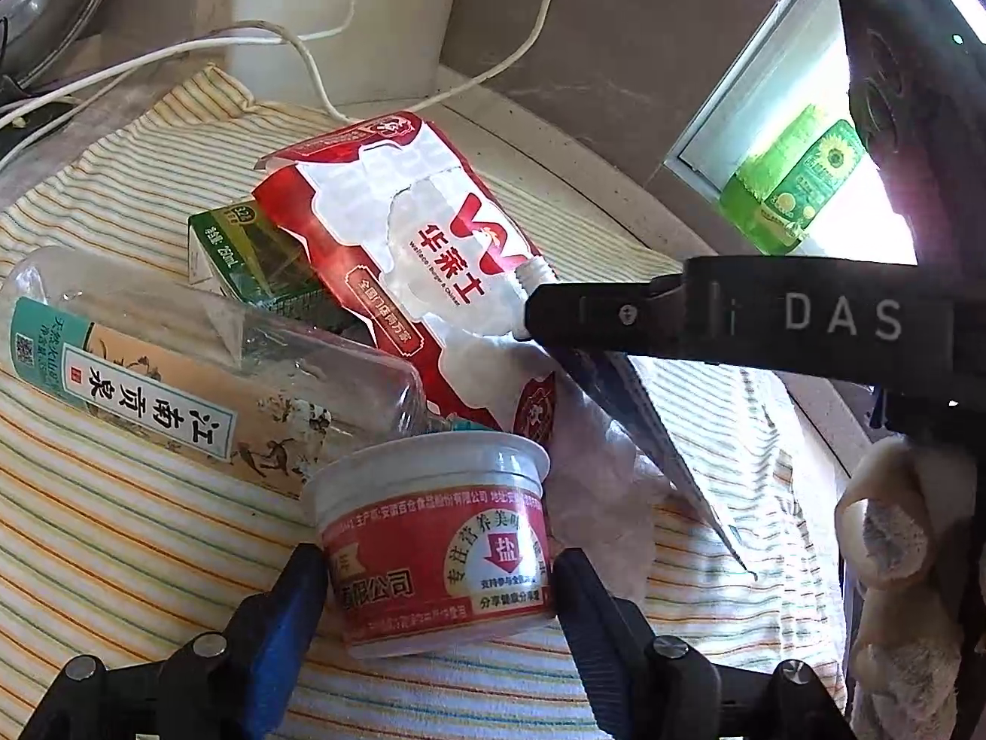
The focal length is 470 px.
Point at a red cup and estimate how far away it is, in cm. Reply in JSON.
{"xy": [436, 542], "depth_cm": 9.5}
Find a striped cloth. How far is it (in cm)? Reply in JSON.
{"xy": [59, 549], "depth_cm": 11.5}
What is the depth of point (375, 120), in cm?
17.0
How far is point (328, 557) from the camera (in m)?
0.11
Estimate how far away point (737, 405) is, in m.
0.28
